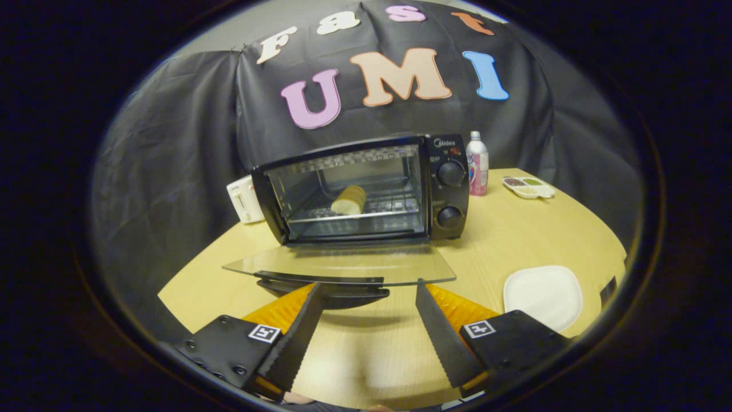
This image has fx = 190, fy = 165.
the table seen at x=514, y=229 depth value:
296 mm
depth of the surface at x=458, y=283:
221 mm
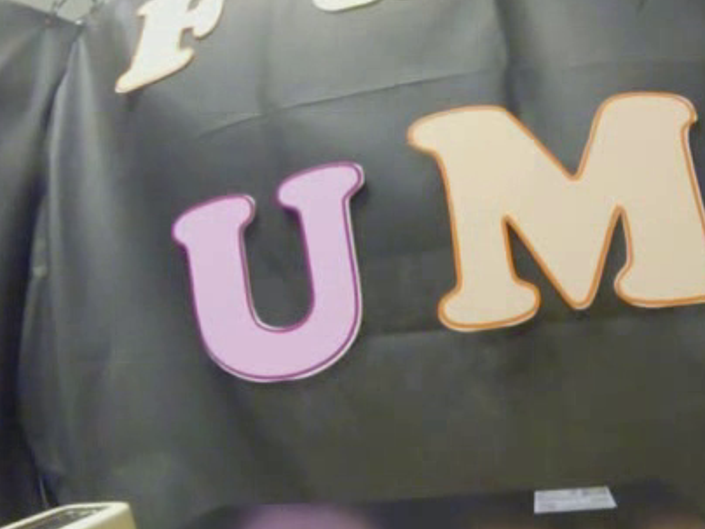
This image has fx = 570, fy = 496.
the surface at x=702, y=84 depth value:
602 mm
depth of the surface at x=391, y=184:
699 mm
